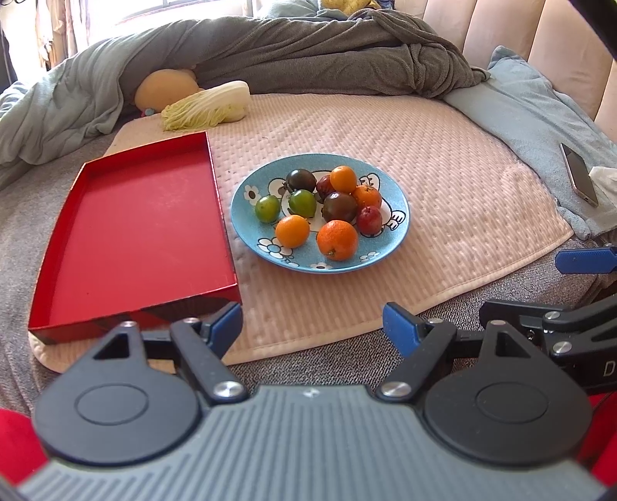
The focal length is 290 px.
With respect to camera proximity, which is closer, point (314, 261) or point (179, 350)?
point (179, 350)

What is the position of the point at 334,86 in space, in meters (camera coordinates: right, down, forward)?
(0.056, -0.387, 0.662)

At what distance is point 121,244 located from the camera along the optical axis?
29.9cm

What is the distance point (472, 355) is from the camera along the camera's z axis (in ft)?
0.267

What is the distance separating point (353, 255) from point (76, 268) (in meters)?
0.338

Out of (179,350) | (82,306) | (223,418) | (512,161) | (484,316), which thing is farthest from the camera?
(512,161)

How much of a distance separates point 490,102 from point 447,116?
0.141 m

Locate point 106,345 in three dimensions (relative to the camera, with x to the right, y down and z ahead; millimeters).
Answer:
(-68, 35, 71)

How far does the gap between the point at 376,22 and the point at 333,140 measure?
509 mm

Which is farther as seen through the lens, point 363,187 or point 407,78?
point 407,78

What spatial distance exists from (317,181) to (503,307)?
0.300 meters

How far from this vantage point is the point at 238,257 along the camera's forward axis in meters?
0.296

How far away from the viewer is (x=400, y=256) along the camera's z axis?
1.007 ft

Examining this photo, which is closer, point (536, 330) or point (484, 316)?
point (536, 330)

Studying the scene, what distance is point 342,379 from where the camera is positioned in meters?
0.223

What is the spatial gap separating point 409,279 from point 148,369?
27.2cm

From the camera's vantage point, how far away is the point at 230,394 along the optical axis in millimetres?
58

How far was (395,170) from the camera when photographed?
41.6 centimetres

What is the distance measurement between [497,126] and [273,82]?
0.567 meters

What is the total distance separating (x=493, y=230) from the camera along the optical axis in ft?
1.112

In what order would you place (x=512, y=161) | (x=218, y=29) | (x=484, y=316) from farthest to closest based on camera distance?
(x=218, y=29), (x=512, y=161), (x=484, y=316)

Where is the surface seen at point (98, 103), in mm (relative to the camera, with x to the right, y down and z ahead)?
(-550, -346, 522)

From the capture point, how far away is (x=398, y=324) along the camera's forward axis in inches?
4.51
